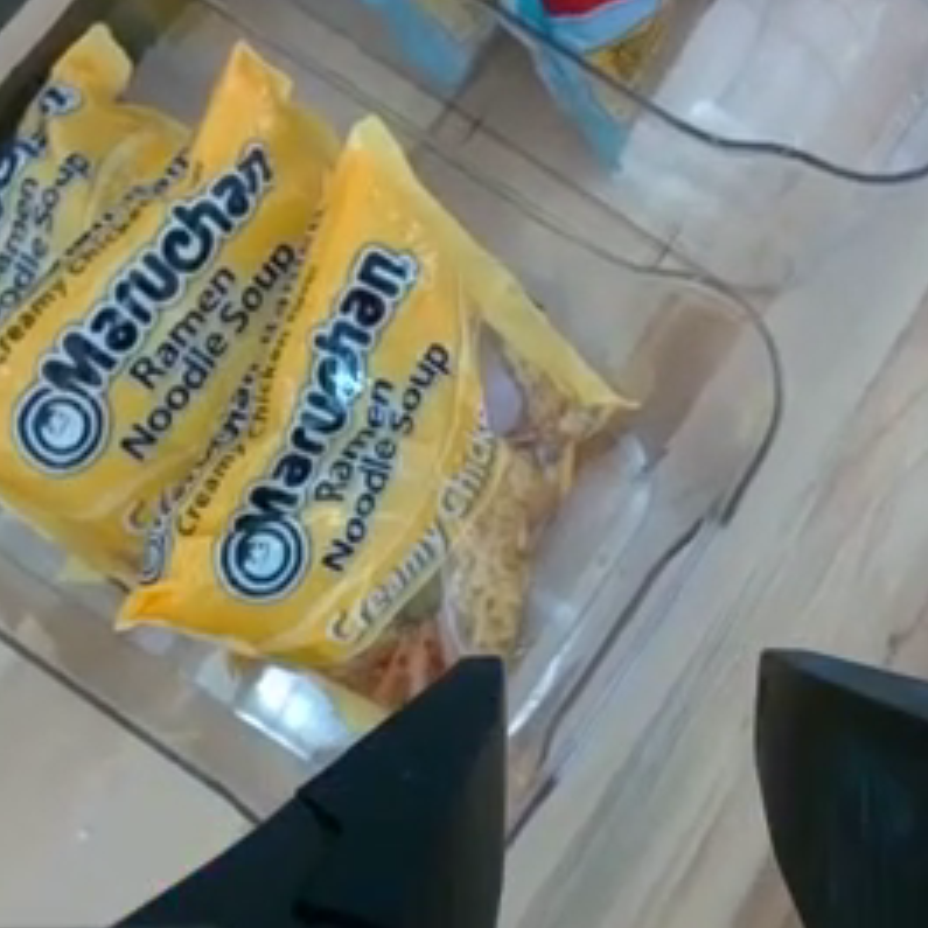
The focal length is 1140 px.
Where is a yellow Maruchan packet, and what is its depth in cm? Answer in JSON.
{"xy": [348, 551], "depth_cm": 28.8}
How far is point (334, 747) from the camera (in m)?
0.35
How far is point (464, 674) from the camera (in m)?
0.10
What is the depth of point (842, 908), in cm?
8.5
